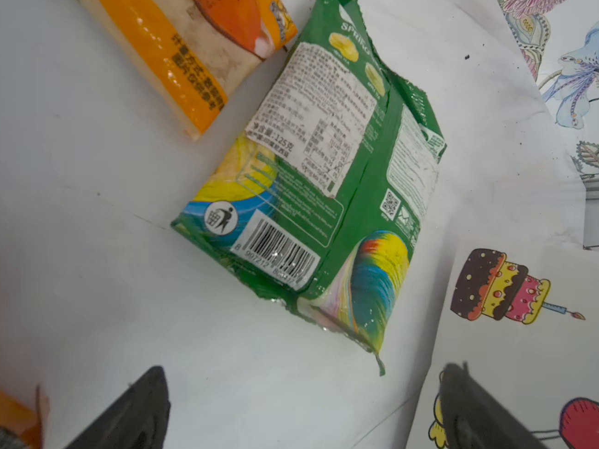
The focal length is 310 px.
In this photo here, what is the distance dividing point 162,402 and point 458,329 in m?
0.186

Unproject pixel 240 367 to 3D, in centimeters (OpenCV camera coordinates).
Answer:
(-2.7, 6.1, 14.6)

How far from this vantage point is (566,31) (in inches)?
15.39

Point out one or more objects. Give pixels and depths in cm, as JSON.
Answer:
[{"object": "green packet", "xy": [327, 168], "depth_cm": 13.8}, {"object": "paper bag", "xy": [584, 370], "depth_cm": 15.0}]

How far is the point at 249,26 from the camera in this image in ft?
0.405

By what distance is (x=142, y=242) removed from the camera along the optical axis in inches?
4.75

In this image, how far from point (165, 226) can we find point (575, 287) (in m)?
0.214

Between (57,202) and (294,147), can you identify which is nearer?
(57,202)

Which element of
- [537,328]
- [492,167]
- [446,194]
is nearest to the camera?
[537,328]

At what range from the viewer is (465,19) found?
0.940 feet

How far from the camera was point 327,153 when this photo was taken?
138 millimetres

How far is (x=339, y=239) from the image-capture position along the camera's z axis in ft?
0.469

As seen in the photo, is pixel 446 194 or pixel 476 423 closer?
pixel 476 423

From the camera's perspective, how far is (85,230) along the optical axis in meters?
0.110

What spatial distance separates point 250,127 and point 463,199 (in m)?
0.228

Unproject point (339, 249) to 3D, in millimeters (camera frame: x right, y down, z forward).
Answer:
(19, 10, 143)

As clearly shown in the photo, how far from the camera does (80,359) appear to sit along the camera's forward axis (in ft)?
0.360

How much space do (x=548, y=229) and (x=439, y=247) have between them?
0.985 feet
